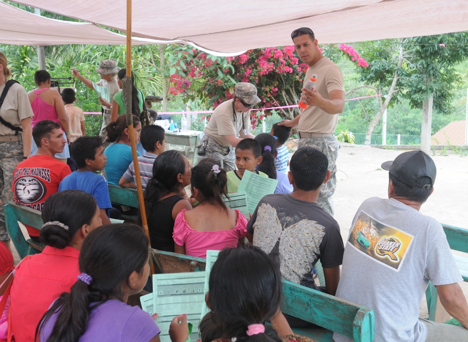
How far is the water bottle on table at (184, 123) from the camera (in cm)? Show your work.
Edge pixels: (184, 114), (183, 131)
Actual span ≈ 35.2 cm
Span in pixels = √((184 - 183)² + (131 - 114)²) = 17 px
Focal length ≈ 420 px
Depth = focal length · actual span / span in pixels = 420 · 35.2 / 17 = 869.6 cm
